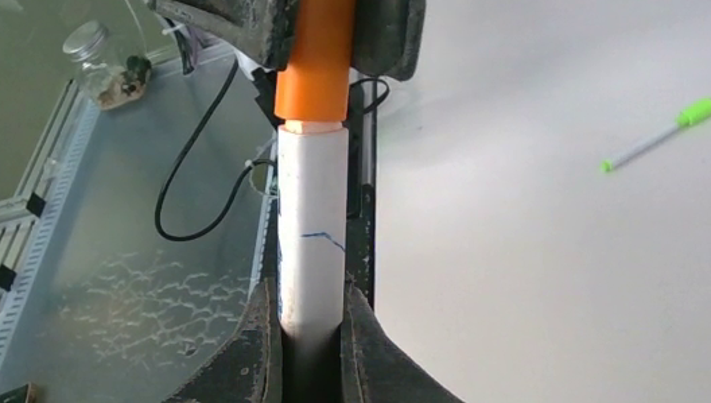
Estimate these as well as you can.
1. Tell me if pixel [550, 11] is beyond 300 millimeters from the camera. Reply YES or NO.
YES
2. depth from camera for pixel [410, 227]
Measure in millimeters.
569 millimeters
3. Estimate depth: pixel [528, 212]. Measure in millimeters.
531 millimeters
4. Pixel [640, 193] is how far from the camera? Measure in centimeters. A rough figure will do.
50 centimeters
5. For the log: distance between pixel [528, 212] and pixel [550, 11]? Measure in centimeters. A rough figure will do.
28 centimeters
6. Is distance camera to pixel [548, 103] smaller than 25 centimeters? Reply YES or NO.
NO
